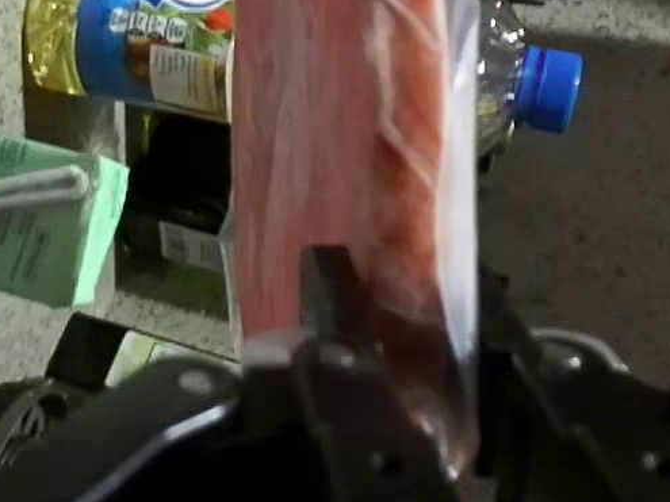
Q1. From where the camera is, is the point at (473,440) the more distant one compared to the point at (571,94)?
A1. No

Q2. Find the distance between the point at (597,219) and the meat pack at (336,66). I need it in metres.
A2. Around 0.667 metres

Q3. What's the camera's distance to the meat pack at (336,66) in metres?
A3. Around 0.156 metres

